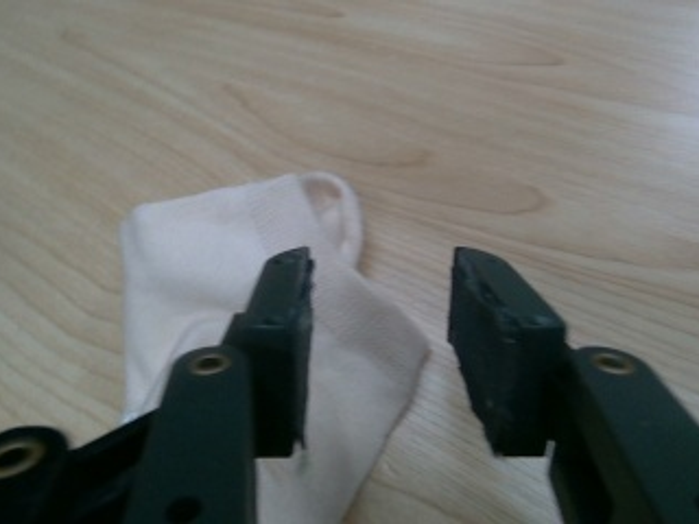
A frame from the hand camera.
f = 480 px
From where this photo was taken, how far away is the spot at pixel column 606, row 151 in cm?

Roughly 15.7 cm.

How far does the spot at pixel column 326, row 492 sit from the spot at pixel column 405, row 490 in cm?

They're about 2.0 cm apart.

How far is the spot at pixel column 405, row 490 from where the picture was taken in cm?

About 12.1 cm.

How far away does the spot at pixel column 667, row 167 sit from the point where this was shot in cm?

The depth is 15.1 cm.

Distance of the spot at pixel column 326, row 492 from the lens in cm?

12.4 cm or so.

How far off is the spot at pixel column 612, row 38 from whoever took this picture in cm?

18.0 cm or so.

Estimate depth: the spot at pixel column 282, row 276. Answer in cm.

The camera is 8.8 cm from the spot at pixel column 282, row 276.

